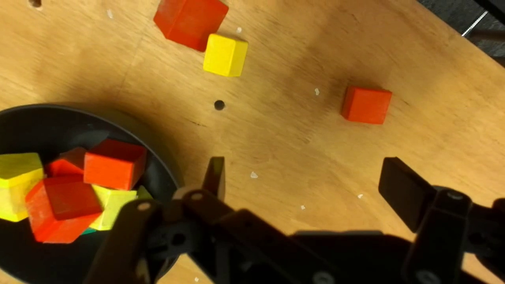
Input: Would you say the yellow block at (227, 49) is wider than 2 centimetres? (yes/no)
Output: yes
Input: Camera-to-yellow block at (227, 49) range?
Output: 21.9 centimetres
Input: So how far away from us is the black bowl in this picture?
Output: 23.4 centimetres
